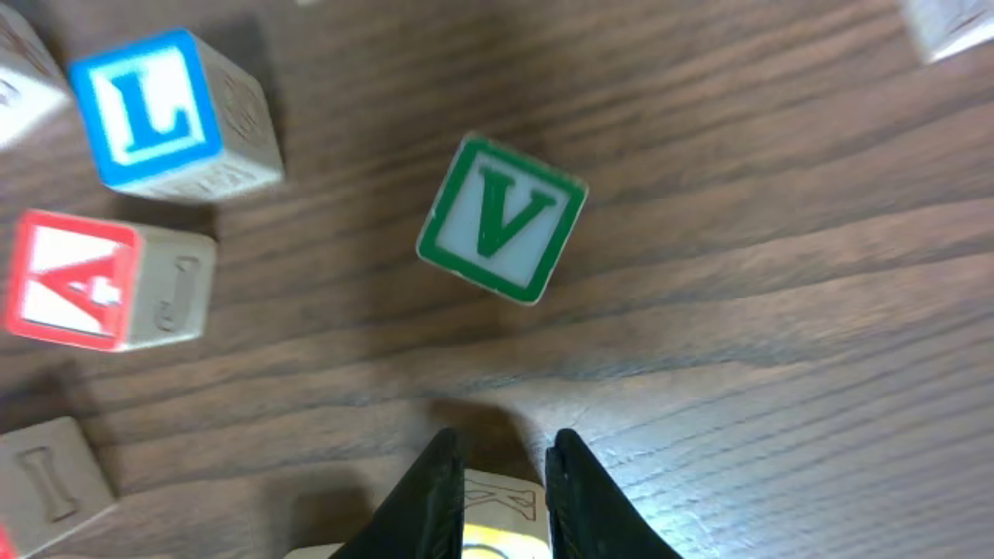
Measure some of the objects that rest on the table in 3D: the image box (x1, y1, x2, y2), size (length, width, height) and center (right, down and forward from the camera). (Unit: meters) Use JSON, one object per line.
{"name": "white wooden block", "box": [70, 30, 284, 202], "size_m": [0.033, 0.032, 0.030], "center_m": [-0.078, -0.038, 0.130]}
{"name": "white wooden block", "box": [6, 210, 216, 351], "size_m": [0.031, 0.029, 0.030], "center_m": [-0.096, 0.000, 0.131]}

